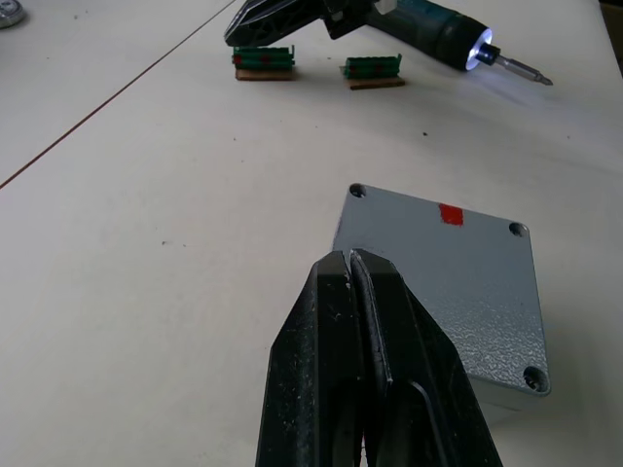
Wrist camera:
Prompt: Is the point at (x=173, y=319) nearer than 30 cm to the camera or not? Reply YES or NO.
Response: YES

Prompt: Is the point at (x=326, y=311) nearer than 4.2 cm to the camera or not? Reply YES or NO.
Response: NO

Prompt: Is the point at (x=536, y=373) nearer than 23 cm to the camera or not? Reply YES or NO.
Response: YES

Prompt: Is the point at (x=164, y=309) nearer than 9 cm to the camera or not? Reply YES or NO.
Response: NO

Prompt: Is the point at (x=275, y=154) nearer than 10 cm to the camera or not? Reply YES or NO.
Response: NO

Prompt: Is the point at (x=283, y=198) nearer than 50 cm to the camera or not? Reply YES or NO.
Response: YES

